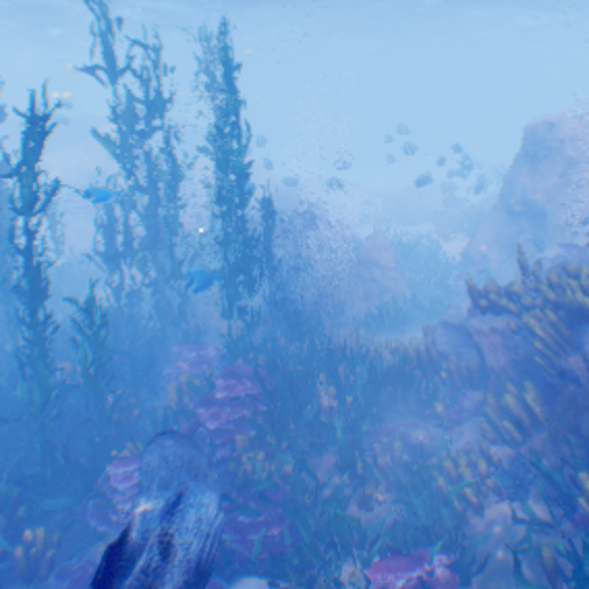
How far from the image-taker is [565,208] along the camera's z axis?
61.0 feet

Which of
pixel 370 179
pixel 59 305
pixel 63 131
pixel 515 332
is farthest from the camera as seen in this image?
pixel 370 179

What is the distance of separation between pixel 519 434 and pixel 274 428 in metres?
3.73

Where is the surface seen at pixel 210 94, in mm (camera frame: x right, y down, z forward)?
(-2106, -5155, 16357)

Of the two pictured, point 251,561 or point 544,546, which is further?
point 251,561

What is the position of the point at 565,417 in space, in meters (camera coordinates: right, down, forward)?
(3.83, 1.64, 9.60)

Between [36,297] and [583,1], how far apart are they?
40.8 metres

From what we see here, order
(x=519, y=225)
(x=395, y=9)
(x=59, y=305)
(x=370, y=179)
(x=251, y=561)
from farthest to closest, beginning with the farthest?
1. (x=370, y=179)
2. (x=395, y=9)
3. (x=519, y=225)
4. (x=59, y=305)
5. (x=251, y=561)

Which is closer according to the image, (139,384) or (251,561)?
(251,561)

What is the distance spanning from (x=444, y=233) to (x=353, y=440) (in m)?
19.9

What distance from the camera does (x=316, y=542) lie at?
9.88 m

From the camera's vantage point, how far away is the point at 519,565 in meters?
7.82

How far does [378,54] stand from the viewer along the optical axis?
224 ft

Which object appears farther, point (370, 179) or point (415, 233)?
point (370, 179)

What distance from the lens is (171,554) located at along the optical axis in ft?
18.9

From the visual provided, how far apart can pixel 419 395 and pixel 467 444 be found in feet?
6.87

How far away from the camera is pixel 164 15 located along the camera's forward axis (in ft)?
131

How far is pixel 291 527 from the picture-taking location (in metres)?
10.0

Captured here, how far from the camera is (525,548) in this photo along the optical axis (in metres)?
7.95

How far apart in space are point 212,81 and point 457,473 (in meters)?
11.0

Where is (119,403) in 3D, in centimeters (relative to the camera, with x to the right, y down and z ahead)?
(-316, 183, 1314)

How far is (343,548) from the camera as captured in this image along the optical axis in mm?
9472

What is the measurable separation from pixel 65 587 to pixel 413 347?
6804 millimetres
